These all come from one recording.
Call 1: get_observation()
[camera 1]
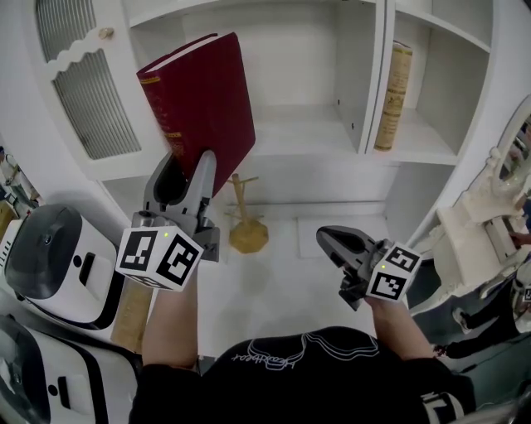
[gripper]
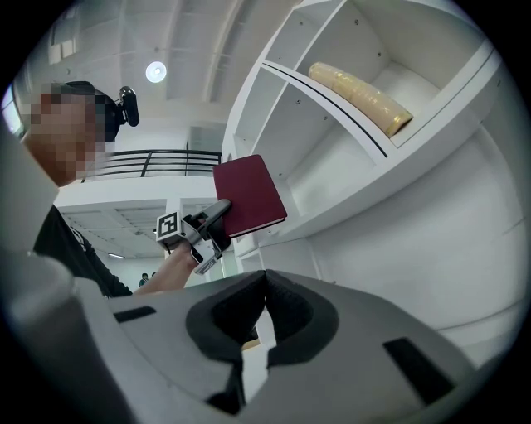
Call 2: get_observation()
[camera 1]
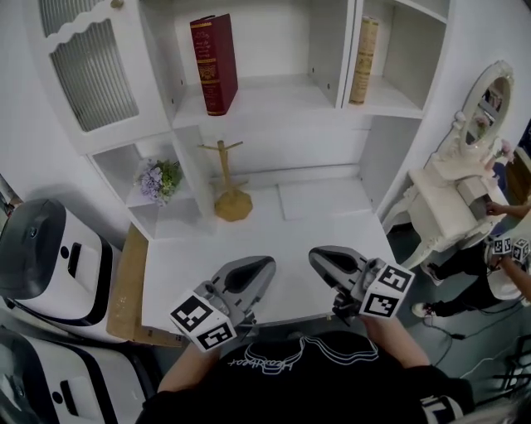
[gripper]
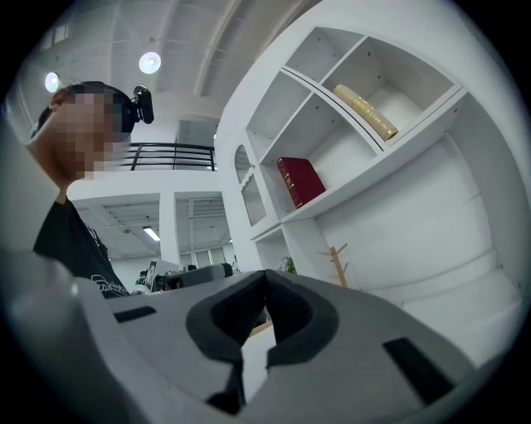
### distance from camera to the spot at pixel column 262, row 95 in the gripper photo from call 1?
About 475 millimetres.

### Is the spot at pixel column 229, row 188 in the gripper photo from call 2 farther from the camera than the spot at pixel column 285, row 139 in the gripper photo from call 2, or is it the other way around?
The spot at pixel column 229, row 188 in the gripper photo from call 2 is further.

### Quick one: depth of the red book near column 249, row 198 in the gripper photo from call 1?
It's 315 millimetres away.

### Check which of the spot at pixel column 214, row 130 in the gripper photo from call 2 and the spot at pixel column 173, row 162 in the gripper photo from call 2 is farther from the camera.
The spot at pixel column 214, row 130 in the gripper photo from call 2 is more distant.

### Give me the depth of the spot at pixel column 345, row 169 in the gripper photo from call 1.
367 millimetres or so.

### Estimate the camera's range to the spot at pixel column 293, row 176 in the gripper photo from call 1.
That's 596 millimetres.

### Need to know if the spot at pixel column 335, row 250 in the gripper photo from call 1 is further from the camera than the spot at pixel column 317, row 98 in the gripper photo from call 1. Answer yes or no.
Yes

